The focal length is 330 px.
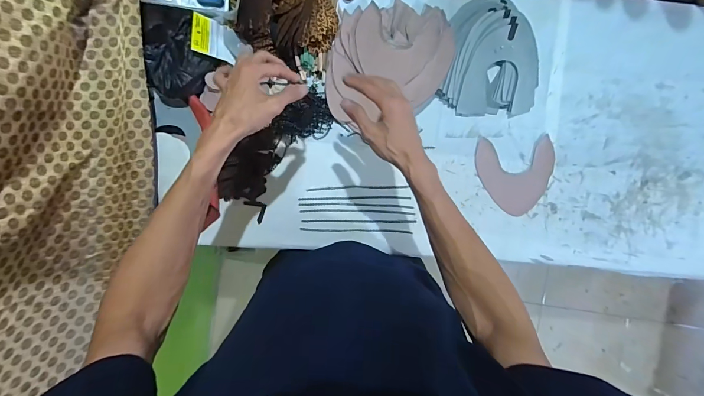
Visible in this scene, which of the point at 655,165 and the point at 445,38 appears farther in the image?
the point at 655,165

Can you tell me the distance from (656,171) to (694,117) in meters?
0.127

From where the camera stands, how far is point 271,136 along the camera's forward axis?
66.7 centimetres

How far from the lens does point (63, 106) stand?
566 mm

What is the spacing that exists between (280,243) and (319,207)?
0.109 metres

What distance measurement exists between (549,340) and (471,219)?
1.210 metres

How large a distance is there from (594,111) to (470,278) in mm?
547

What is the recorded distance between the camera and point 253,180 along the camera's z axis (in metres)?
0.670

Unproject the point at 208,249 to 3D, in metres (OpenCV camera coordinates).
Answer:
(-0.605, 0.217, 1.380)

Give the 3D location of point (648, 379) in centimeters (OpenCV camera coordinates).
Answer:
(140.6, 86.2, 155.6)

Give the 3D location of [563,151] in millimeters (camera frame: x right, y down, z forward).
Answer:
(454, -101, 705)

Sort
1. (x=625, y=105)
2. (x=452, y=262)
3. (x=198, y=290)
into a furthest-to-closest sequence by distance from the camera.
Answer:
(x=198, y=290) > (x=625, y=105) > (x=452, y=262)

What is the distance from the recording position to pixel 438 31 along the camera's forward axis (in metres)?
0.640

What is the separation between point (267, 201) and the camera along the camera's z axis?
2.238 ft

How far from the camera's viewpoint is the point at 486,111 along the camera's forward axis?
2.235 feet

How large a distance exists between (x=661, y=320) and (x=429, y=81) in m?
1.759

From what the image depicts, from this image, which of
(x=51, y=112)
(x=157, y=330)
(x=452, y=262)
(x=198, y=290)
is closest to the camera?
(x=157, y=330)

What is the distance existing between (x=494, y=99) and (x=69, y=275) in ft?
2.874

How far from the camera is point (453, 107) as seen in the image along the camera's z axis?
2.224 ft

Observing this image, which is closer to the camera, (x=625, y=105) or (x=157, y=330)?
(x=157, y=330)

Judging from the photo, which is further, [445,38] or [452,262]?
[445,38]

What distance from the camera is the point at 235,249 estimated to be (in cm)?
143.2

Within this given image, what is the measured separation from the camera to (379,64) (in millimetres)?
645
